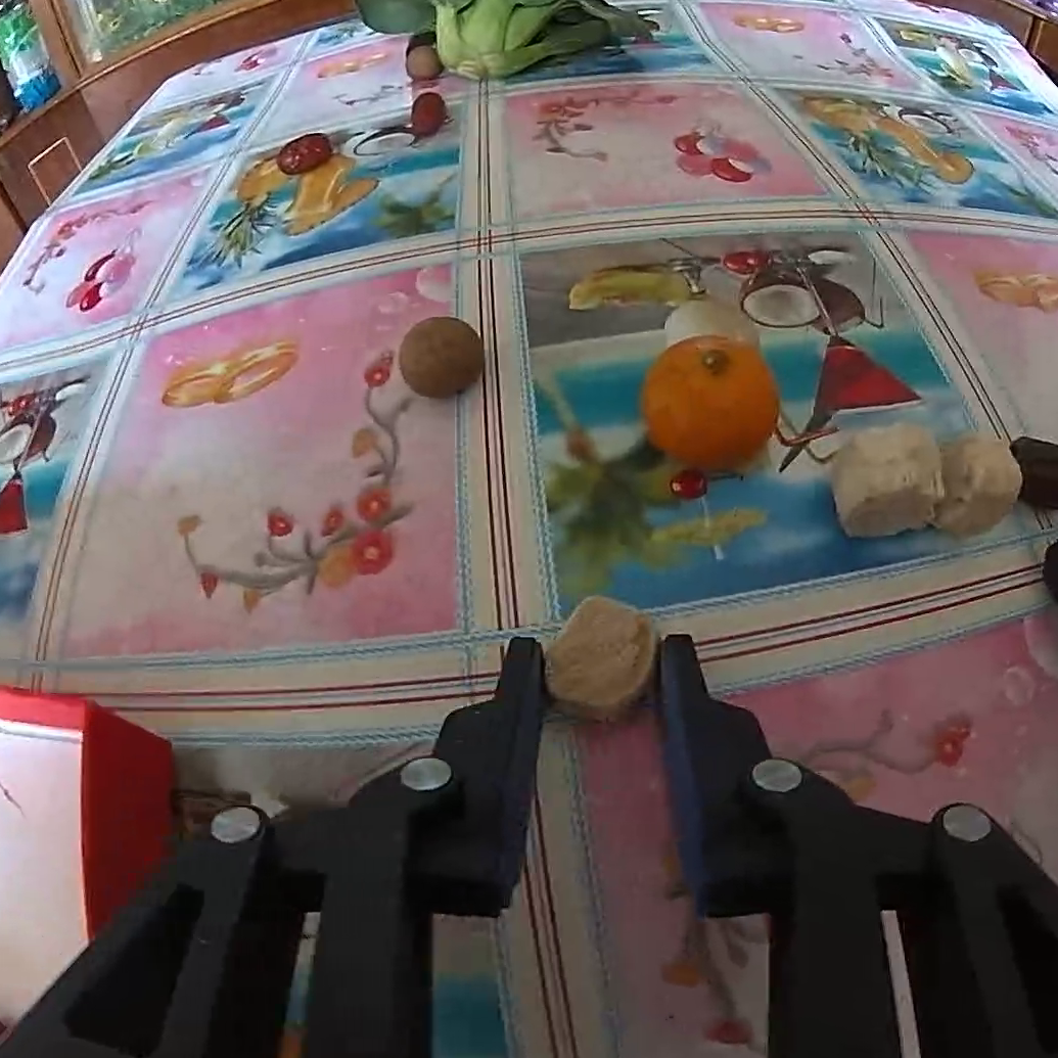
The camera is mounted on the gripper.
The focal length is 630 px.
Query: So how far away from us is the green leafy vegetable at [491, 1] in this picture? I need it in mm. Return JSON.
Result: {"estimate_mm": 251}
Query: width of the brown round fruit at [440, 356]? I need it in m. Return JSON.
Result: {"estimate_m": 0.023}
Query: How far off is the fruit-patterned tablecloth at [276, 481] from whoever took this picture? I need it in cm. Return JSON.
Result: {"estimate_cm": 15.5}
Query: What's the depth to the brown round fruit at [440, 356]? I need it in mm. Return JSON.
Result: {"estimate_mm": 155}
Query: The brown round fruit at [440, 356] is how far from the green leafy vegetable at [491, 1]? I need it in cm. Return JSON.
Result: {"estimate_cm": 24.5}
